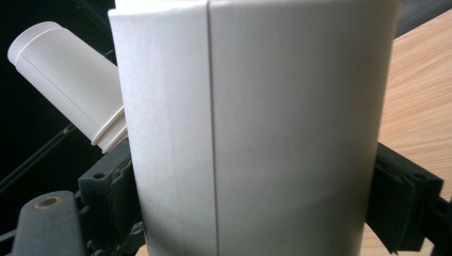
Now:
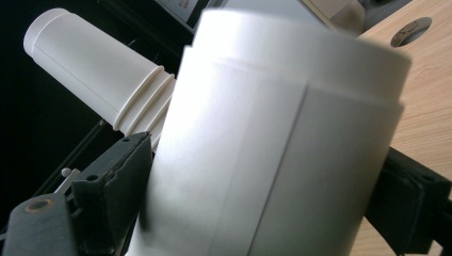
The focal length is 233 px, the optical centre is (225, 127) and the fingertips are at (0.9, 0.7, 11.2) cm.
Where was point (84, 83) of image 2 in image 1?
[68, 97]
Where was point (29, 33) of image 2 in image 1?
[16, 43]
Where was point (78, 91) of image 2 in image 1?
[62, 105]
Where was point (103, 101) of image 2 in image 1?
[87, 117]
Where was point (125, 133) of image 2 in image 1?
[103, 148]
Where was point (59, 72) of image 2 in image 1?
[43, 83]
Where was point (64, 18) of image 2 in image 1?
[55, 32]
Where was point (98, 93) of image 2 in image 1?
[82, 108]
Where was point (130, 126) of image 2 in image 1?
[110, 143]
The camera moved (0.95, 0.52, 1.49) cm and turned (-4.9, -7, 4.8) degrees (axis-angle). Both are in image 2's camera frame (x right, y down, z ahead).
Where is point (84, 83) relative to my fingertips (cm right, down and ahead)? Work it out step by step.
In image 1: (68, 97)
Lens distortion: small
With the camera's turn undone = (68, 97) rotated by (4.9, 7, -4.8) degrees = (102, 91)
Disparity in x = 102 - 84 = 18 px
Pixels from centre = 102 - 225 = -123 px
Depth = (focal length * move right - pixels from centre * move ahead) / disparity = (233 * 0.95 - (-123) * 1.49) / 18 = (221.35 - (-183.27)) / 18 = 404.62 / 18 = 22.5 cm
Right of the camera ≈ -13.8 cm
Down from the camera ≈ -4.3 cm
From the fingertips = (right, down, depth) - fingertips = (-13.8, -4.3, 22.5) - (0.9, 0.7, 11.2) = (-14.7, -5.0, 11.3) cm
Is that point where the fingertips would close? no
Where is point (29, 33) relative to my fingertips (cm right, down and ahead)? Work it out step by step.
In image 1: (16, 43)
Lens distortion: small
With the camera's turn undone = (16, 43) rotated by (4.9, 7, -4.8) degrees = (51, 45)
Disparity in x = 51 - 29 = 22 px
Pixels from centre = 51 - 225 = -174 px
Depth = (focal length * move right - pixels from centre * move ahead) / disparity = (233 * 0.95 - (-174) * 1.49) / 22 = (221.35 - (-259.26)) / 22 = 480.61 / 22 = 21.8 cm
Right of the camera ≈ -18.6 cm
Down from the camera ≈ -8.9 cm
From the fingertips = (right, down, depth) - fingertips = (-18.6, -8.9, 21.8) - (0.9, 0.7, 11.2) = (-19.5, -9.6, 10.6) cm
Is that point where the fingertips would close? no
